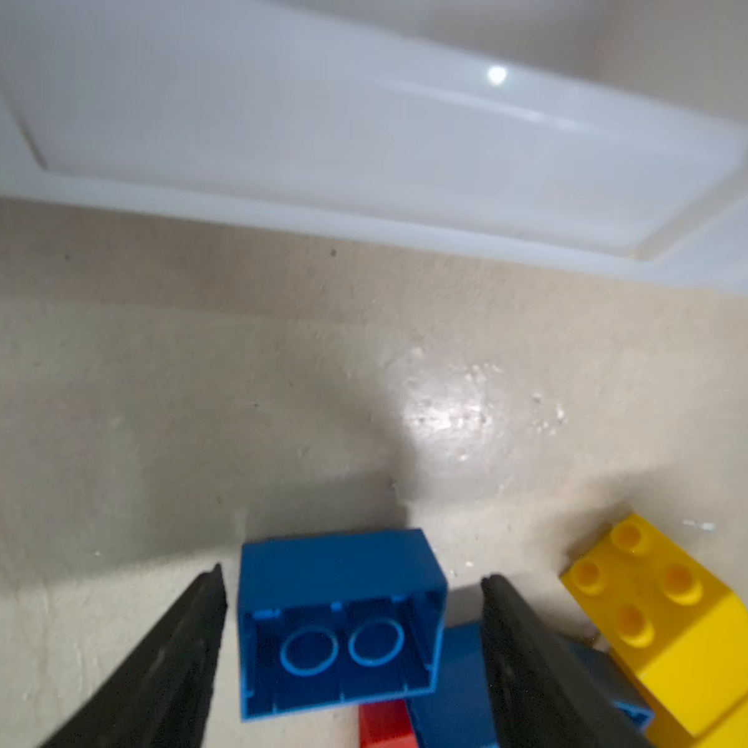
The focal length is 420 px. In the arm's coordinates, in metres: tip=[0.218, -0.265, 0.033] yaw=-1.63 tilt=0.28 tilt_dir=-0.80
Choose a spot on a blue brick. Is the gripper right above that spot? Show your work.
Blue brick: at (339, 622)
Where the gripper would land: (344, 592)
Gap right in the picture ≈ -0.002 m
Gap up in the picture ≈ -0.008 m
Picture right, in the arm's axes = (cos(yaw), sin(yaw)) = (cos(-1.63), sin(-1.63)) = (-0.059, -0.998)
Picture up, in the arm's axes = (-sin(yaw), cos(yaw)) = (0.998, -0.059)
Move = gap right × picture right + gap up × picture up = -0.002 × (-0.059, -0.998) + (-0.008) × (0.998, -0.059) = (-0.008, 0.002) m
Target = tip + move = (0.218, -0.265) + (-0.008, 0.002) = (0.210, -0.263) m
Distance to move = √((-0.008)² + 0.002²) = 0.008 m
Lined up (within 0.02 m)? 0.008 < 0.02, so yes
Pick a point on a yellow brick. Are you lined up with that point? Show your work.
Yellow brick: at (663, 616)
Where the gripper would land: (344, 592)
Gap right in the picture ≈ 0.083 m
Gap up in the picture ≈ -0.015 m
Picture right, in the arm's axes = (cos(yaw), sin(yaw)) = (cos(-1.63), sin(-1.63)) = (-0.059, -0.998)
Picture up, in the arm's axes = (-sin(yaw), cos(yaw)) = (0.998, -0.059)
Move = gap right × picture right + gap up × picture up = 0.083 × (-0.059, -0.998) + (-0.015) × (0.998, -0.059) = (-0.020, -0.082) m
Target = tip + move = (0.218, -0.265) + (-0.020, -0.082) = (0.198, -0.347) m
Distance to move = √((-0.020)² + (-0.082)²) = 0.084 m
Lined up (within 0.02 m)? 0.084 ≥ 0.02, so no
